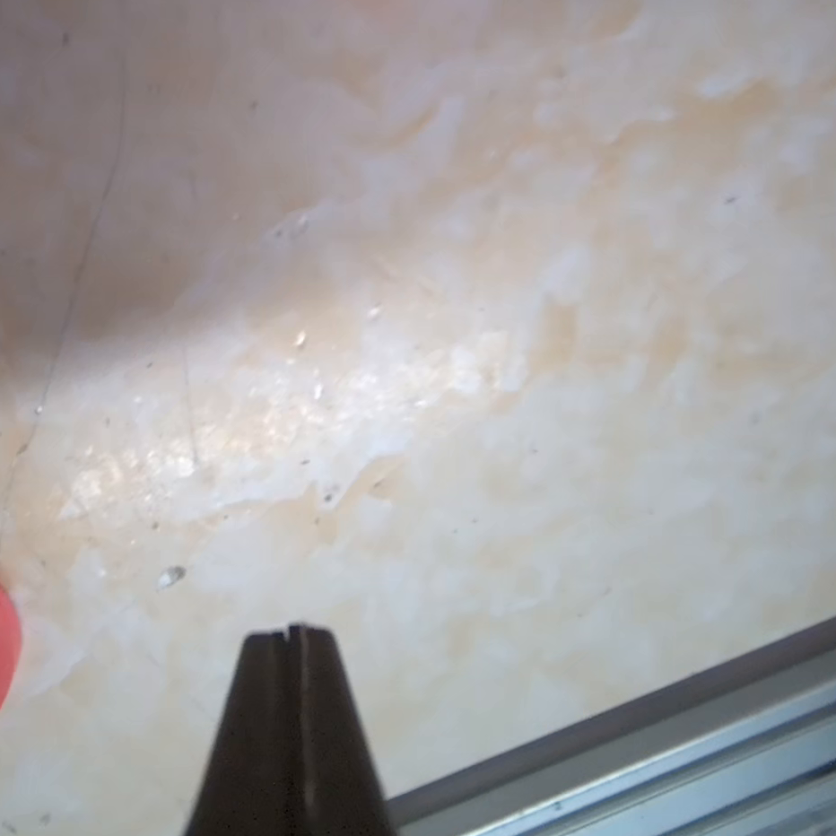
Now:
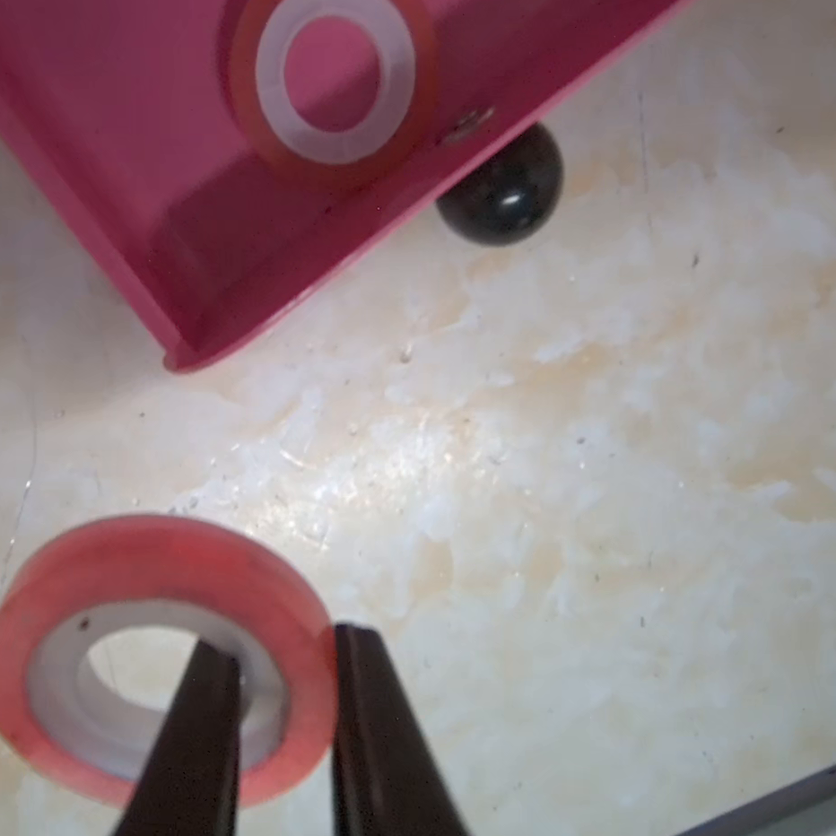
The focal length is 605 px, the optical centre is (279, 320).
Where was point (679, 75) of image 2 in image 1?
out of view
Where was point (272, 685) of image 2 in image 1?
moved
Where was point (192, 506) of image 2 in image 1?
[301, 231]
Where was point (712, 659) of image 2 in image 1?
[814, 468]
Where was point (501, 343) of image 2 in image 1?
[666, 66]
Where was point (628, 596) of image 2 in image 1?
[746, 390]
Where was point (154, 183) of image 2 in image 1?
out of view
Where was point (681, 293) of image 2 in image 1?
out of view
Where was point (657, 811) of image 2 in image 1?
[734, 628]
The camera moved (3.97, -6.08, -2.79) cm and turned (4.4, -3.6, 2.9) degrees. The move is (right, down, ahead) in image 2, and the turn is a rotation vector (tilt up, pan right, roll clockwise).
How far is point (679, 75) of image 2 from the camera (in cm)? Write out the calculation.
Same point in image 1: out of view, so can't triangulate
Depth by eye ≈ 17.2 cm
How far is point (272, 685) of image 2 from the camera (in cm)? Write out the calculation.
Same point in image 1: it moved, so can't triangulate
Depth by eye ≈ 8.0 cm
